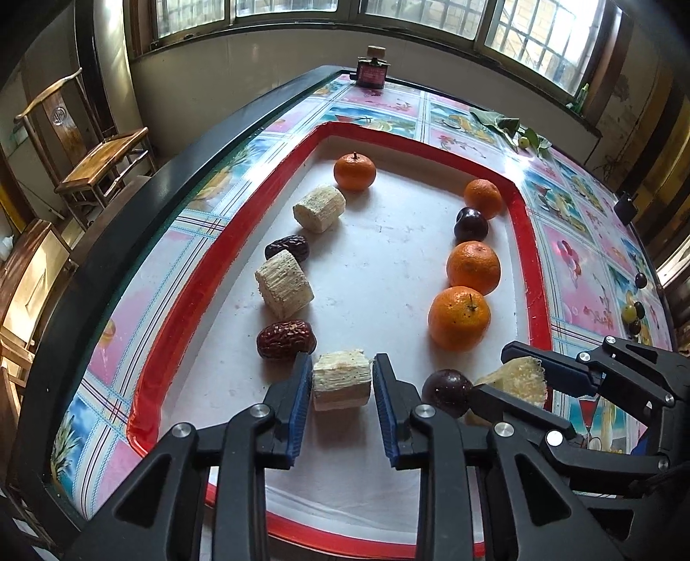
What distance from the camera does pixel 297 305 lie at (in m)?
0.14

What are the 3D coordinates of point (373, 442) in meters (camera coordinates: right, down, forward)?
(0.016, 0.076, 0.119)

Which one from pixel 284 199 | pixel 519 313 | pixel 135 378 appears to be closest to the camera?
pixel 135 378

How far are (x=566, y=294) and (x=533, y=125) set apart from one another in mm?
1298

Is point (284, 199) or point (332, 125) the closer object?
point (284, 199)

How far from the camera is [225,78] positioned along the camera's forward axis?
3.208ft

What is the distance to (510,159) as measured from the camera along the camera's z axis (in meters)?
0.32

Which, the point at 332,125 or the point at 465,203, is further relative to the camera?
the point at 332,125

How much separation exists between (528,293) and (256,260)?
196 millimetres

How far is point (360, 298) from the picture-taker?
0.16m

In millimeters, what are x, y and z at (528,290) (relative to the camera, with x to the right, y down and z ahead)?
(140, -1, 165)

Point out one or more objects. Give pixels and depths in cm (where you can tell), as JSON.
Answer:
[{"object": "fruit-print cloth", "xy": [577, 276]}, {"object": "sugarcane chunk", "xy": [341, 379], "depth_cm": 10.5}, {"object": "small dark bottle", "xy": [371, 69], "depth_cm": 36.8}, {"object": "red-rimmed white tray", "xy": [528, 242], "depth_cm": 17.9}, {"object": "wooden chair", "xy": [103, 160]}]

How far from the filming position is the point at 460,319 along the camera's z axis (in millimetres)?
127

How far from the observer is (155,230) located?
177 millimetres

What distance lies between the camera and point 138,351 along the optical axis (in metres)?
0.13

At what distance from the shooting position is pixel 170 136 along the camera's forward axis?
1294 millimetres

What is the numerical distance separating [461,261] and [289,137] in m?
0.23

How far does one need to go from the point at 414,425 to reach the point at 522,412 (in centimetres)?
5.2
